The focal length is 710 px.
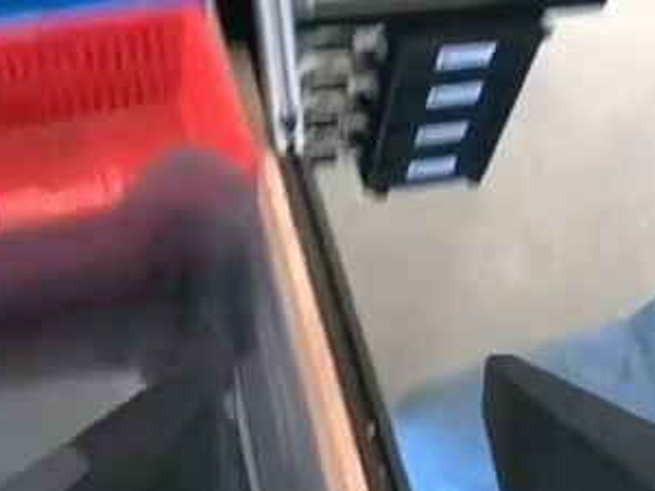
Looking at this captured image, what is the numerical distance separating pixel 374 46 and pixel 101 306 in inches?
13.66

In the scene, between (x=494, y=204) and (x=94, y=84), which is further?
(x=494, y=204)

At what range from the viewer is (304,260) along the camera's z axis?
0.390 meters

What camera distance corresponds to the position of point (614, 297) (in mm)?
1477

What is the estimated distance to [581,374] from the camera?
607 millimetres

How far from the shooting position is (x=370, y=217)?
1.527 meters

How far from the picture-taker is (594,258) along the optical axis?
5.014ft

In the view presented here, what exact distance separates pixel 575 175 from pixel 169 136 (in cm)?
145.1

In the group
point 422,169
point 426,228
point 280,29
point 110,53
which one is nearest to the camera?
point 110,53

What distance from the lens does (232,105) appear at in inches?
12.72

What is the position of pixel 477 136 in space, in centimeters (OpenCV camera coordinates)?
(13.2, -9.7, 64.0)

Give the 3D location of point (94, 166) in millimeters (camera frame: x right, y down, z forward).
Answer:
(-118, -40, 353)

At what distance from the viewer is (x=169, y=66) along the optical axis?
359mm

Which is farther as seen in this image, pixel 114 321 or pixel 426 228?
pixel 426 228

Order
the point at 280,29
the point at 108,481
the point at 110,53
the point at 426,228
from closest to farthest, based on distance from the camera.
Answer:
the point at 108,481 < the point at 110,53 < the point at 280,29 < the point at 426,228

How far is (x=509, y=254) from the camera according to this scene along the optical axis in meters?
1.511

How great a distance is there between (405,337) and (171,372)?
1.100 m

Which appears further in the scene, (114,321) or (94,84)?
(94,84)

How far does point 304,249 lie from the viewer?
0.398 meters

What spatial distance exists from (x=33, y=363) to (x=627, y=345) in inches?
19.49

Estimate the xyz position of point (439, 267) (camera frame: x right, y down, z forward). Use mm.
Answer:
(229, 45, 1470)

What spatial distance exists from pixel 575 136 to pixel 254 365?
1628 mm

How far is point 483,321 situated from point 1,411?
1.211 metres
